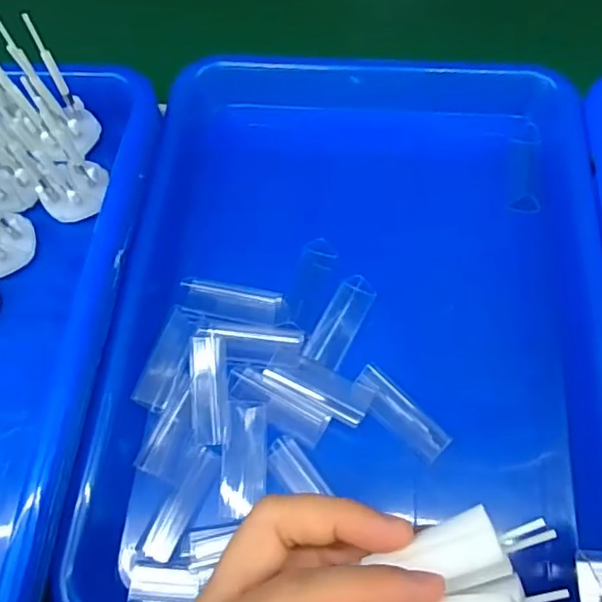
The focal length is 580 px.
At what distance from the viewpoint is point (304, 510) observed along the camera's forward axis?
0.194 m

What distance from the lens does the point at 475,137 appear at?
1.177 feet

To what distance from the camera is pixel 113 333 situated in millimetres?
292

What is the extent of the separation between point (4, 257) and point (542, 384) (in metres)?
0.293

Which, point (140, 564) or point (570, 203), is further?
point (570, 203)

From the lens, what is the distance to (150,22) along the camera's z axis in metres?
0.597

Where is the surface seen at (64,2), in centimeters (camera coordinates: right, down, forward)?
(-21.6, -27.2, 54.4)

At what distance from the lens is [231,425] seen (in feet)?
0.950

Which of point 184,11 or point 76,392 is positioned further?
point 184,11

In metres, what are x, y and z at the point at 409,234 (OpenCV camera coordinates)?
(0.067, -0.041, 0.357)

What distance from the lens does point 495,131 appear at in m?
0.355

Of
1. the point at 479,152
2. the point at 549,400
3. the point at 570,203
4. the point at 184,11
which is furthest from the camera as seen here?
the point at 184,11

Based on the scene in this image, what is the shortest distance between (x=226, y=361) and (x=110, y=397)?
59 mm

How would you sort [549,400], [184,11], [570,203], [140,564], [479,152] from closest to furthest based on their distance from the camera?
[140,564] < [549,400] < [570,203] < [479,152] < [184,11]

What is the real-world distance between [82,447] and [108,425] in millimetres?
16

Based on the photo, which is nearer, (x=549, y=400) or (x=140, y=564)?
(x=140, y=564)

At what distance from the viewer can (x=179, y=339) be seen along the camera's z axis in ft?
1.020

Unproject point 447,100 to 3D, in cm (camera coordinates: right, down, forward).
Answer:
(9.3, -12.6, 36.5)

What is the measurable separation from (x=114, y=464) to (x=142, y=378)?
0.044 m

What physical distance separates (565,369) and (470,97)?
0.179 metres

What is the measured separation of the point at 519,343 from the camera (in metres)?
0.308

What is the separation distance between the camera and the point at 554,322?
12.03 inches

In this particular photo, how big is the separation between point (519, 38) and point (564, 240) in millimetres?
680
